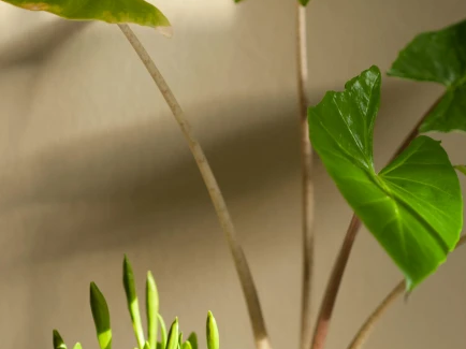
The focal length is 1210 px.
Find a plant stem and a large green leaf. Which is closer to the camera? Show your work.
Plant stem: at (248, 288), depth: about 95.5 cm
Large green leaf: at (398, 187), depth: about 79.3 cm
Depths: 79.3 < 95.5
Closer to the camera: large green leaf
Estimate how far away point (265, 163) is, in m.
1.12
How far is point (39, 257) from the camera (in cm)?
109.8
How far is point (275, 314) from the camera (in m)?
1.11
